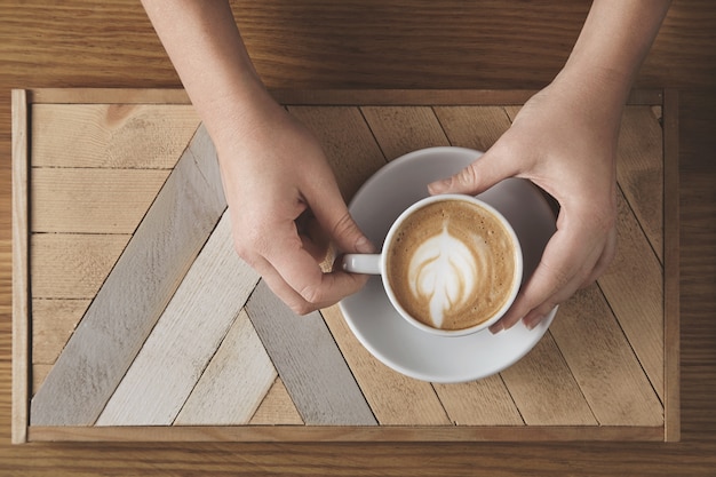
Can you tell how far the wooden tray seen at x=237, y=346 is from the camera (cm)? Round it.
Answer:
75 cm.
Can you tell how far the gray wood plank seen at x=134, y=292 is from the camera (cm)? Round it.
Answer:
75 cm.
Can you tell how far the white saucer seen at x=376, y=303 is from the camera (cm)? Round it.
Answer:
72 cm.
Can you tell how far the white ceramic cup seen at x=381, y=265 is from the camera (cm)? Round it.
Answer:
67 cm.
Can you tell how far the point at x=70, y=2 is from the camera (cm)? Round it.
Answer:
77 cm.
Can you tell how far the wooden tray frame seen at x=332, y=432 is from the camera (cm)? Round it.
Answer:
75 cm.
